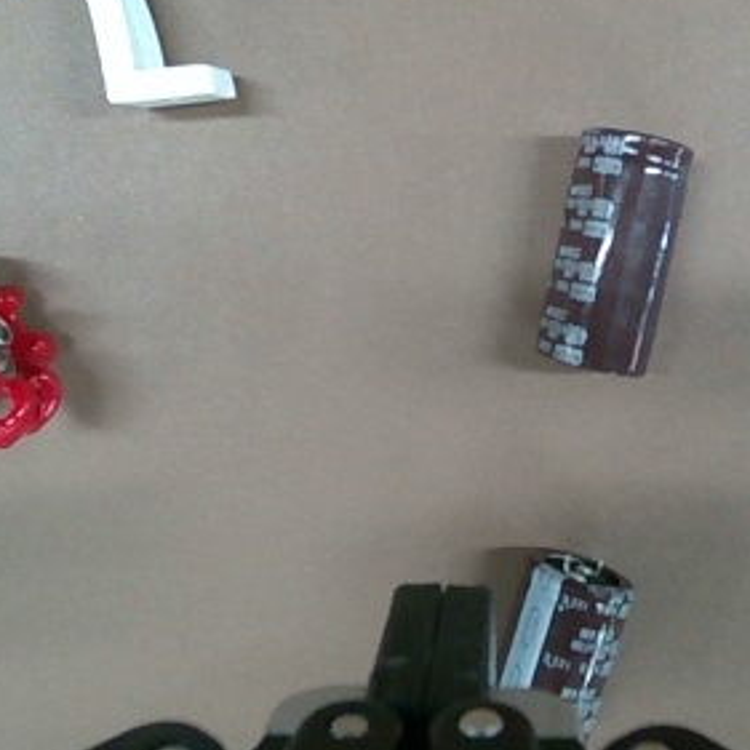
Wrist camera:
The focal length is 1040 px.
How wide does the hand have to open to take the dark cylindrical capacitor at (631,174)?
The real-world width of the dark cylindrical capacitor at (631,174) is close to 2.9 cm.
